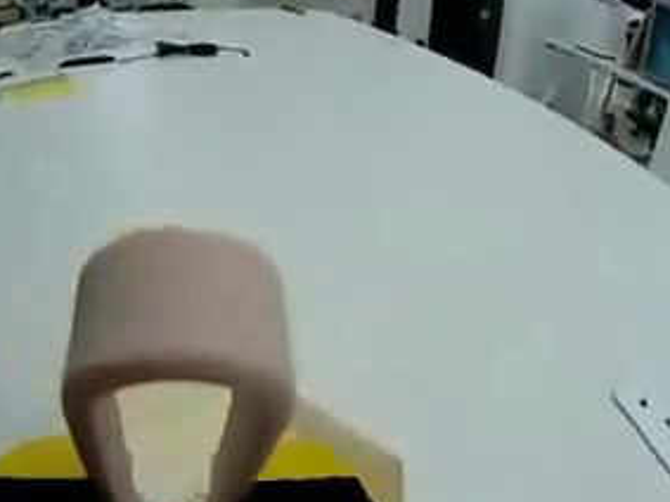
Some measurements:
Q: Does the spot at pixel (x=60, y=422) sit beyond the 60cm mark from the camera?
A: no
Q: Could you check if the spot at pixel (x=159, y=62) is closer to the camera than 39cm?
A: no
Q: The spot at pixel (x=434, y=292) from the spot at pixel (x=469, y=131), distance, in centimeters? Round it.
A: The distance from the spot at pixel (x=434, y=292) to the spot at pixel (x=469, y=131) is 47cm.
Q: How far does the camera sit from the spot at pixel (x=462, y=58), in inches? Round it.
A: The spot at pixel (x=462, y=58) has a depth from the camera of 102in.
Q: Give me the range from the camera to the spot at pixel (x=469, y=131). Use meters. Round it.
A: The camera sees the spot at pixel (x=469, y=131) at a depth of 0.83m.
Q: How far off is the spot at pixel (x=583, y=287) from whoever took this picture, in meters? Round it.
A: The camera is separated from the spot at pixel (x=583, y=287) by 0.51m.
